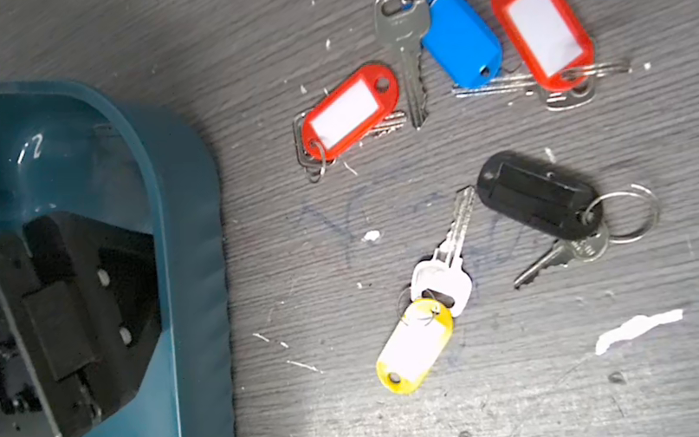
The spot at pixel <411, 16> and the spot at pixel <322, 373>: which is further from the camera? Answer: The spot at pixel <322, 373>
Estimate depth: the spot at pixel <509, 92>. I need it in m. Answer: ~0.235 m
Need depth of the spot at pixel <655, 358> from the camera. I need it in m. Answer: ~0.231 m
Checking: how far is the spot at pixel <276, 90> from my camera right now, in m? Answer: ~0.276 m
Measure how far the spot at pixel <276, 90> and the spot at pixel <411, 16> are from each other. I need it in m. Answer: ~0.072 m
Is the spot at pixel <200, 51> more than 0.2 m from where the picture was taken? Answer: Yes
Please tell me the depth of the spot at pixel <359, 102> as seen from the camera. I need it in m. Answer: ~0.256 m
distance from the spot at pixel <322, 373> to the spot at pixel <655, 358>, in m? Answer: ~0.149 m
